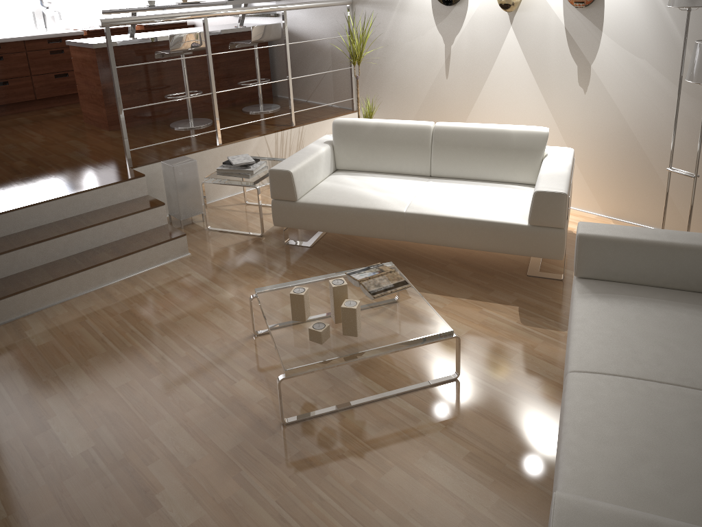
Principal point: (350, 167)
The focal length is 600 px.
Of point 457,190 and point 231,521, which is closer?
point 231,521

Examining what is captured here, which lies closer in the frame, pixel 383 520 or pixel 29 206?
pixel 383 520

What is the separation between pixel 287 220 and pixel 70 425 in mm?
1695

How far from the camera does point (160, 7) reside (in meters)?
5.42

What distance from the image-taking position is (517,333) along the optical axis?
2928 millimetres

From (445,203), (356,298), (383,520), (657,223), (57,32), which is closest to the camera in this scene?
(383,520)

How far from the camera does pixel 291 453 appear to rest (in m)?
2.26

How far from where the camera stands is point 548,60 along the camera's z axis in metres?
4.25

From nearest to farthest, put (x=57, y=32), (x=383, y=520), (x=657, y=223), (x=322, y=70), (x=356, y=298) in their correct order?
(x=383, y=520), (x=356, y=298), (x=657, y=223), (x=322, y=70), (x=57, y=32)

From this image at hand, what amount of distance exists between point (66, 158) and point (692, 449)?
4.45m

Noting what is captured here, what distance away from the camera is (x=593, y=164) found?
4.19m

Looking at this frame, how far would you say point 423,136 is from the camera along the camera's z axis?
399 cm

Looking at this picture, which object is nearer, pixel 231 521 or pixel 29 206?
pixel 231 521

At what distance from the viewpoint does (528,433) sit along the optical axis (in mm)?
2295

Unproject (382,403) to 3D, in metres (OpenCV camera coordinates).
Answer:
(0.13, 0.98, 2.49)

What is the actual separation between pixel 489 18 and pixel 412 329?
277 centimetres

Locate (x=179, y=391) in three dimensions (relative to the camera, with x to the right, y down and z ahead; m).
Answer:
(-0.75, 0.98, 2.63)

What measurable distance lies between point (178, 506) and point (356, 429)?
0.70 meters

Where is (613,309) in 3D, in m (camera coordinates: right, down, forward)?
(1.03, 0.56, 2.37)

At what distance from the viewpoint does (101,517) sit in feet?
6.63

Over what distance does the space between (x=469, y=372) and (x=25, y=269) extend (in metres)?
2.59

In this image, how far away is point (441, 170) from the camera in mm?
3963

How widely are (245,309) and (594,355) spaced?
1.84 metres
